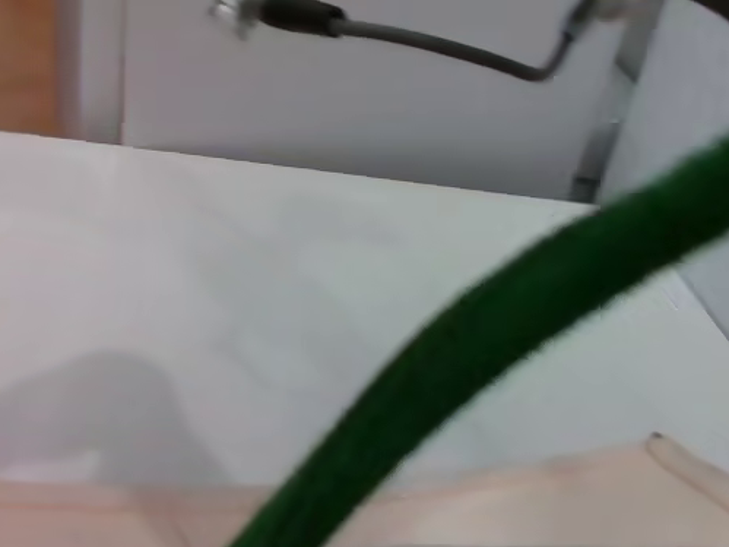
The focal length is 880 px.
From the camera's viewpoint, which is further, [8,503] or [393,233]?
[393,233]

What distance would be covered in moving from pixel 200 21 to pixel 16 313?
0.285 m

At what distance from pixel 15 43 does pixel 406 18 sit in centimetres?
239.1

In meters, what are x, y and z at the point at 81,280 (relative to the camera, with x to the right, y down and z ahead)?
(-0.164, 0.004, 0.518)

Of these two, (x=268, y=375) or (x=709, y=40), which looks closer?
(x=268, y=375)

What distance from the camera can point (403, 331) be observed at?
1.738 feet

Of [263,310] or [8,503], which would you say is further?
[263,310]

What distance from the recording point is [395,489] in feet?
1.363

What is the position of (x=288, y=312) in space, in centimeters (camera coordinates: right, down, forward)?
(-4.5, 2.3, 52.6)

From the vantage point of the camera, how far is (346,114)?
715mm

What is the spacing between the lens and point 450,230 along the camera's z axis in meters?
0.650

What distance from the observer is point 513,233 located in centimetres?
66.3

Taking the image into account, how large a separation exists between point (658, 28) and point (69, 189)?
1.516ft

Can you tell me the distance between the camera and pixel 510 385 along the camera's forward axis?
50.2cm

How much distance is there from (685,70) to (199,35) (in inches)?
14.29

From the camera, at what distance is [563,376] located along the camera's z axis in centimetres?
51.8

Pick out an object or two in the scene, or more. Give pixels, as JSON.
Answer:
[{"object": "green handle", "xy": [484, 360]}]

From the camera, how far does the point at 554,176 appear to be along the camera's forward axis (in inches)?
30.47
